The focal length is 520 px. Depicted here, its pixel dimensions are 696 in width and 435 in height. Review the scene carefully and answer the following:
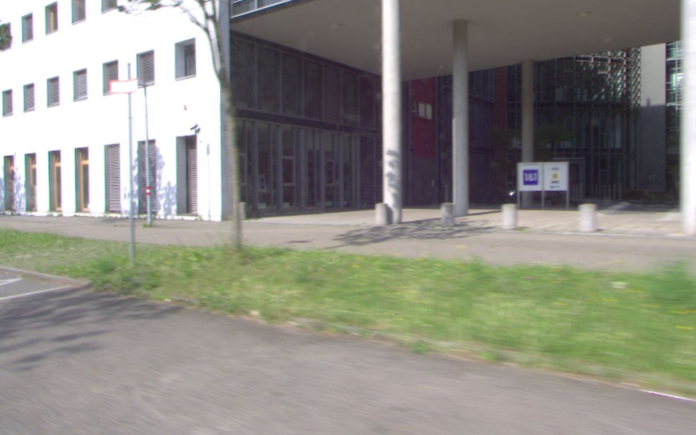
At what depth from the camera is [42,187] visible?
93.3ft

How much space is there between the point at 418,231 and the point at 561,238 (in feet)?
12.3

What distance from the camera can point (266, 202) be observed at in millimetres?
23539

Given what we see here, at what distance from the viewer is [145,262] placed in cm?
912

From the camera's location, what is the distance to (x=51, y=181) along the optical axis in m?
27.9

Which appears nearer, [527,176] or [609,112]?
[527,176]

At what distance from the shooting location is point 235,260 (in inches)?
336

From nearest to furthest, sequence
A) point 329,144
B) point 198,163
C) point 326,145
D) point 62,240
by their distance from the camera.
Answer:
1. point 62,240
2. point 198,163
3. point 326,145
4. point 329,144

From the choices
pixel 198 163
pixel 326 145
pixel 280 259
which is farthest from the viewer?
pixel 326 145

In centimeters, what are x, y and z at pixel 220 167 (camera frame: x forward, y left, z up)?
(1926, 453, 175)

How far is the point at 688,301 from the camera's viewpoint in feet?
16.1

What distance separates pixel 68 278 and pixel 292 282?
4279mm

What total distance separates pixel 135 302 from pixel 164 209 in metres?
15.0

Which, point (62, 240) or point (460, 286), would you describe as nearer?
point (460, 286)

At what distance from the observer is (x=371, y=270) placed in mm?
7244

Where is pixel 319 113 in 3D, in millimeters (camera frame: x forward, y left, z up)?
(24759, 1288, 4760)

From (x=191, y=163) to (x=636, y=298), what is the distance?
61.7 feet

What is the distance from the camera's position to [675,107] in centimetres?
3853

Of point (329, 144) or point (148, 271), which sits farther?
point (329, 144)

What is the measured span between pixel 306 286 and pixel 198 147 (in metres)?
14.4

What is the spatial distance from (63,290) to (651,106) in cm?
4287

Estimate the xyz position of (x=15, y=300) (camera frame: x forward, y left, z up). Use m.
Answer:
(7.89, 4.65, -1.11)

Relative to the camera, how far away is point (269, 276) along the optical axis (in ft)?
24.9
